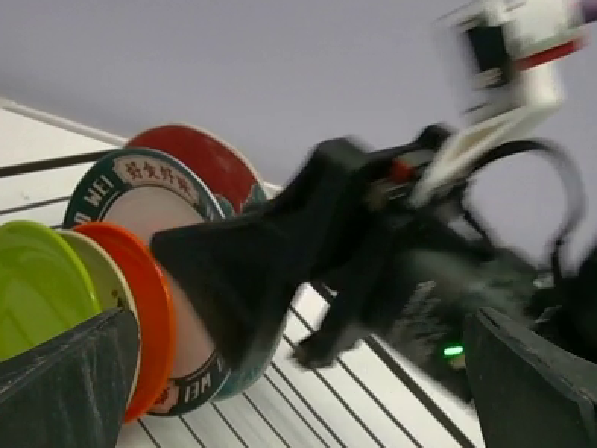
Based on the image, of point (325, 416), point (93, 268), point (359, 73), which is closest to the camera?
point (93, 268)

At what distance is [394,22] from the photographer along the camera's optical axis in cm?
66.7

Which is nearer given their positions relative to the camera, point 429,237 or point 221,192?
point 429,237

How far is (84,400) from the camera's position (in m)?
0.118

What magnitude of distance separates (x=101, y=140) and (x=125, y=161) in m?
0.326

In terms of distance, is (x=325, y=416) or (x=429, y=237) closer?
(x=429, y=237)

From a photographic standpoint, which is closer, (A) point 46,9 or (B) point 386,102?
(A) point 46,9

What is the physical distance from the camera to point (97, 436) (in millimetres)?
123

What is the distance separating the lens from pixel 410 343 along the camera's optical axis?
218mm

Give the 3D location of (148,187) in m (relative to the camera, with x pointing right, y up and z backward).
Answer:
(-0.109, 0.026, -0.441)

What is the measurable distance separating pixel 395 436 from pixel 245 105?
1.379 ft

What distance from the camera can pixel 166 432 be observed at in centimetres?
46.3

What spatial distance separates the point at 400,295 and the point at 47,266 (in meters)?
0.267

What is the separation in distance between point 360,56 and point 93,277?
430 millimetres

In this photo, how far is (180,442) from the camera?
0.461m

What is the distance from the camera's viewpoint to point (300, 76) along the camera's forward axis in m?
0.710

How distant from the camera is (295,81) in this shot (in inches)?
28.07

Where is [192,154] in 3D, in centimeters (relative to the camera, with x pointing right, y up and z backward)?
(-7.3, 4.8, -41.5)

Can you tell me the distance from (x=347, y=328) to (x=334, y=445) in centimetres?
33.7

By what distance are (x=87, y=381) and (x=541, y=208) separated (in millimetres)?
824

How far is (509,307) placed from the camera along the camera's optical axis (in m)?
0.204

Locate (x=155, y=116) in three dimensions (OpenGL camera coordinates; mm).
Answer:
(-174, 131, -743)

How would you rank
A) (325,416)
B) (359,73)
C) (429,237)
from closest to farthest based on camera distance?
1. (429,237)
2. (325,416)
3. (359,73)
